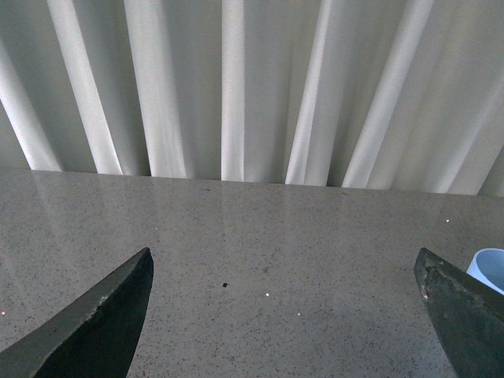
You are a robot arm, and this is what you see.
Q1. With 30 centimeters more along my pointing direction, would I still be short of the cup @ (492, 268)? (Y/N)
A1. N

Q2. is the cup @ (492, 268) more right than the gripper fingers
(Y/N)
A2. Y

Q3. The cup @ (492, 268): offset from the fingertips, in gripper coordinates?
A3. right: 27.1 centimeters; down: 18.6 centimeters; forward: 19.2 centimeters

